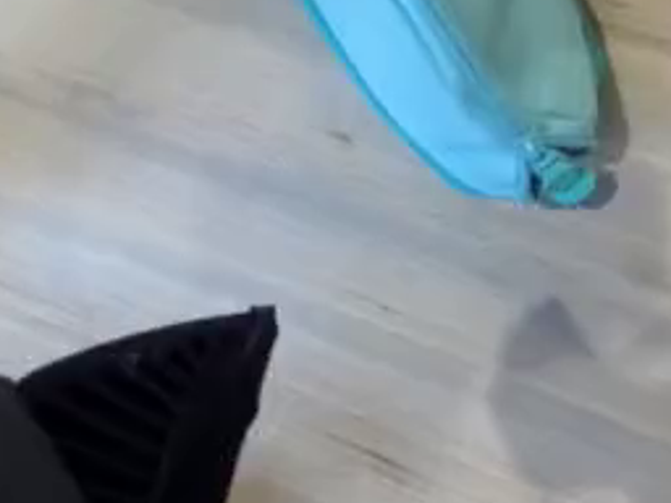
Question: the depth at the spot at (171, 268)? Give it in cm. Answer in a sentence.
Answer: The camera is 45.0 cm from the spot at (171, 268).

Question: Does the spot at (315, 470) sit beyond the 65 cm mark from the camera? Return a boolean.
Answer: false

Question: distance camera the spot at (279, 383)
Give it in cm. Answer in a sentence.
Answer: The spot at (279, 383) sits about 43.0 cm away.

Question: Order the spot at (3, 134) and the spot at (556, 451) by distance to the camera: which is closest? Answer in a sentence.
Answer: I'd say the spot at (556, 451).

Question: depth from camera for the spot at (323, 299)
Give it in cm. Tell me briefly.
Answer: Estimated at 42.3 cm.

